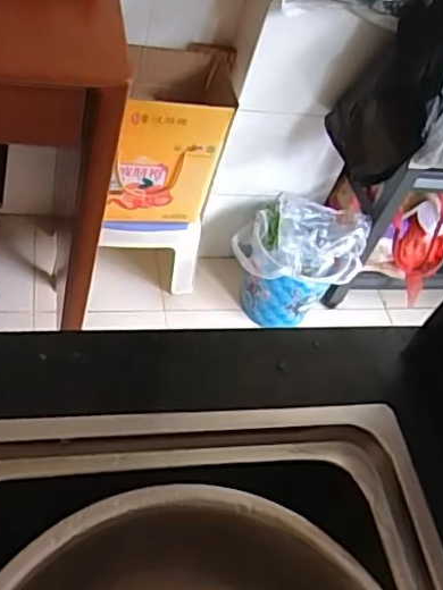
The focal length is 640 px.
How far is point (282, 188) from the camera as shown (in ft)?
5.130

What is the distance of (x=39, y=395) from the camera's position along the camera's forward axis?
50.8cm

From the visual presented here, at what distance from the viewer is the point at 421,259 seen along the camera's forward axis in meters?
1.581

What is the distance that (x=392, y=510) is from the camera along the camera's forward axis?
0.550 m

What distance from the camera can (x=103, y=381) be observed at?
0.533 m

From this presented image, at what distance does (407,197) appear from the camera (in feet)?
4.737

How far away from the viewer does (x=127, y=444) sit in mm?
517

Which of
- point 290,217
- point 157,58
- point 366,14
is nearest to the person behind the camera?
point 366,14

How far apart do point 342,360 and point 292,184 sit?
1014 mm

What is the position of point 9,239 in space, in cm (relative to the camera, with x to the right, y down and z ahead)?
(-51.1, -13.4, 152.4)

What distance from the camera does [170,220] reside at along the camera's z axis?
4.576 ft

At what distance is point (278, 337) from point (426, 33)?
80.6 cm

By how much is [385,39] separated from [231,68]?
318mm

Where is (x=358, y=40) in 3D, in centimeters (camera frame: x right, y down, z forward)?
(26.8, -49.7, 119.5)

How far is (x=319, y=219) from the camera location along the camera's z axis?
4.664 feet

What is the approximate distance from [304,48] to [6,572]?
107.5 cm

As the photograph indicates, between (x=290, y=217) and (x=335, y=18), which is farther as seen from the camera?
(x=290, y=217)

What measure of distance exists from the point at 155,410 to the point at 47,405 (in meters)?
0.084

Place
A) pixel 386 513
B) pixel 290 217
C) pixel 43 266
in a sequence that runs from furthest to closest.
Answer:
pixel 43 266 > pixel 290 217 > pixel 386 513

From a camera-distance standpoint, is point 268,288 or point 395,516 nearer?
point 395,516

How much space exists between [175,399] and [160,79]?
92.4 cm

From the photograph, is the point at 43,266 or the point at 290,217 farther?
the point at 43,266

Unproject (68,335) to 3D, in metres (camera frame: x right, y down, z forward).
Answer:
(-0.131, 0.033, 0.554)
